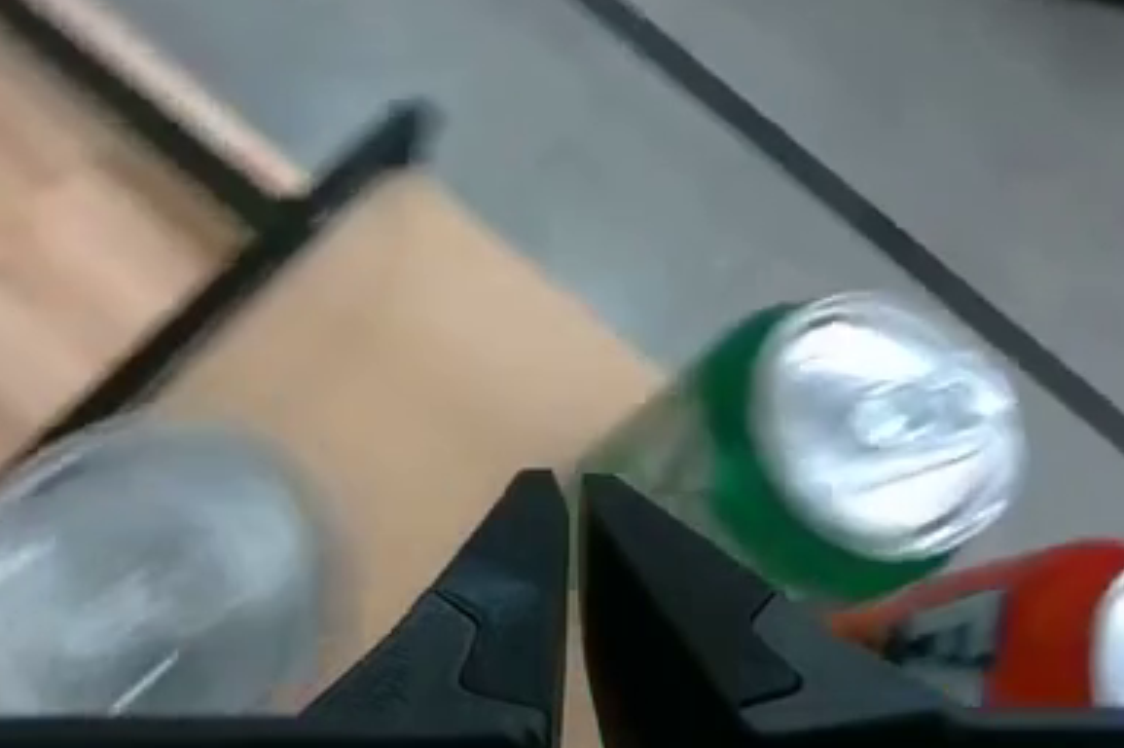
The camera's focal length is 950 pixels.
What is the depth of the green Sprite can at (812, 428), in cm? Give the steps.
True span ≈ 6.2 cm
Endpoints: (699, 357), (976, 532)
Span in the image = √((976 − 699)² + (532 − 357)²) = 328 px
Distance = focal length × true span ÷ span in the image = 950 × 6.2 ÷ 328 = 18.0 cm
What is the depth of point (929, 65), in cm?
186.8
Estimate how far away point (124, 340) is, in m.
0.426
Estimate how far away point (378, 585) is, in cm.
27.0
